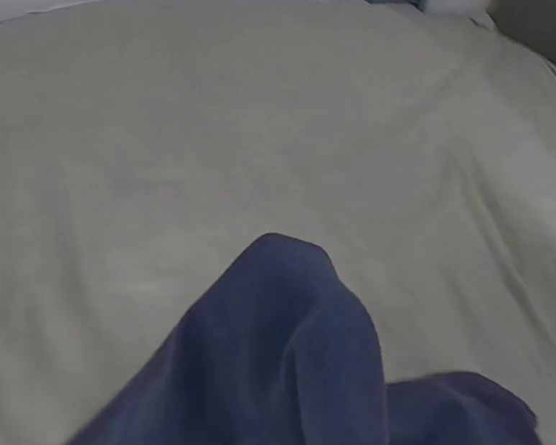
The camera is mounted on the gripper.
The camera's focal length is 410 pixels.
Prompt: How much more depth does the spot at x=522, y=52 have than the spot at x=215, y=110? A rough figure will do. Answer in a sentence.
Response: The front-to-back separation from the spot at x=215, y=110 back to the spot at x=522, y=52 is 0.35 metres.

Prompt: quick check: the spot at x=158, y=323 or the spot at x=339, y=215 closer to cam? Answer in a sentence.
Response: The nearer to the camera, of the spot at x=158, y=323 and the spot at x=339, y=215, is the spot at x=158, y=323.

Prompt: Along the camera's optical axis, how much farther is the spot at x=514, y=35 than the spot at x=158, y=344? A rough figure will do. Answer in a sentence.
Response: The additional distance from the camera to the spot at x=514, y=35, beyond the spot at x=158, y=344, is 0.65 metres.

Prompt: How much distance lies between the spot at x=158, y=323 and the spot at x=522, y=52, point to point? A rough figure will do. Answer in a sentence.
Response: The spot at x=158, y=323 and the spot at x=522, y=52 sit about 0.97 metres from each other.

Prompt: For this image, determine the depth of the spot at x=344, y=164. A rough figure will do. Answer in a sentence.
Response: The distance from the camera to the spot at x=344, y=164 comes out to 0.40 metres.

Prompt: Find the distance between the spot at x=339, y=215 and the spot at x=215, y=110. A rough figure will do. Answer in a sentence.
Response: The 3D distance between the spot at x=339, y=215 and the spot at x=215, y=110 comes to 0.20 metres.

